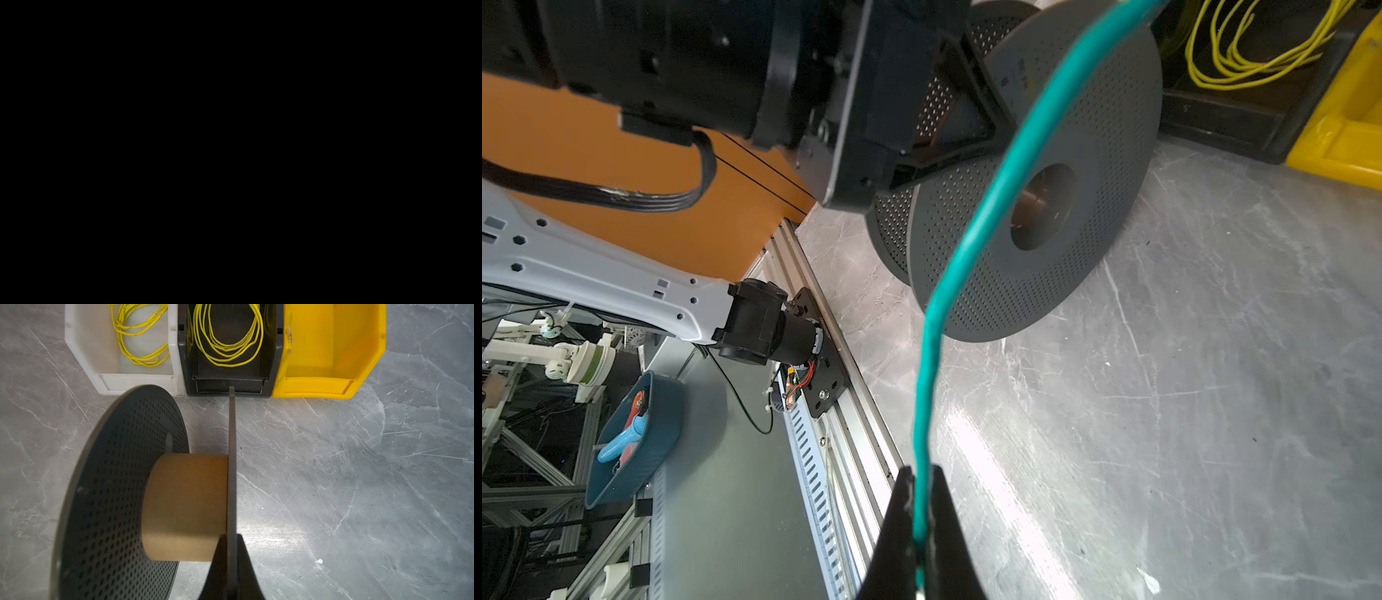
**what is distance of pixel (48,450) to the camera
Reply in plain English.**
Roughly 258 millimetres.

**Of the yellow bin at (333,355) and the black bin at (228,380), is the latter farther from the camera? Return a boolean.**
False

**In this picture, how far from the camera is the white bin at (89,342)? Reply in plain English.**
It's 202 millimetres away.

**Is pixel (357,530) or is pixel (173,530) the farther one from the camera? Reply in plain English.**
I think pixel (357,530).

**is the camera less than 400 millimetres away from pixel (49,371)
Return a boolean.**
True

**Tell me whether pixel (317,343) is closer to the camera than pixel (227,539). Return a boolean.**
False

